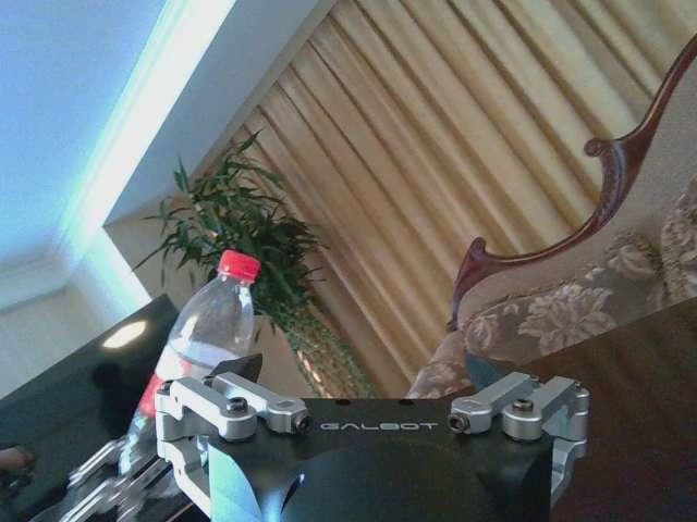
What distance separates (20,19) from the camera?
1.471 m

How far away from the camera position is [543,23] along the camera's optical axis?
1.855 m

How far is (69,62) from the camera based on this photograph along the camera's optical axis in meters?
1.756

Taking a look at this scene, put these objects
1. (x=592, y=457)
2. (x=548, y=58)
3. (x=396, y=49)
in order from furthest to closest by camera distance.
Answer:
1. (x=396, y=49)
2. (x=548, y=58)
3. (x=592, y=457)

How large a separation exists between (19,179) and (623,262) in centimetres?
275.3

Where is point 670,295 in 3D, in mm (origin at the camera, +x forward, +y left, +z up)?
(1271, -983, -94)

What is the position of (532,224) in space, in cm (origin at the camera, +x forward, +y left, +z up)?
(217.8, -96.5, 20.4)

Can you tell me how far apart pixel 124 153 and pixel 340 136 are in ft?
4.014

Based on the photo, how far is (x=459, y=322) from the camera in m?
1.899

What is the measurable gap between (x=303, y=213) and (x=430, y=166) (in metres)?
0.923

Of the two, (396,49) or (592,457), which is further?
(396,49)

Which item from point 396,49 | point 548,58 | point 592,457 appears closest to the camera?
point 592,457

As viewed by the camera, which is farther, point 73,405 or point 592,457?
point 73,405

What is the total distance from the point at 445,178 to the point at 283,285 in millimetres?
1045

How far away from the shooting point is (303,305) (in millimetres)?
2333

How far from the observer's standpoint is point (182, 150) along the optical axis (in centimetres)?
254.8

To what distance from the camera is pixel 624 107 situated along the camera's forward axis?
5.893 ft

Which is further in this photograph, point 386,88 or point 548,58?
point 386,88

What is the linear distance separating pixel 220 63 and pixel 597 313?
1.926m

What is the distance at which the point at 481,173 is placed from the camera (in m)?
2.218

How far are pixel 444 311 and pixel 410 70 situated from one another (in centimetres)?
138.2

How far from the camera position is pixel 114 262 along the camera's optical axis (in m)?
2.749

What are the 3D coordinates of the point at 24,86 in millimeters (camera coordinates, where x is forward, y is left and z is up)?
(1714, 1297, 724)
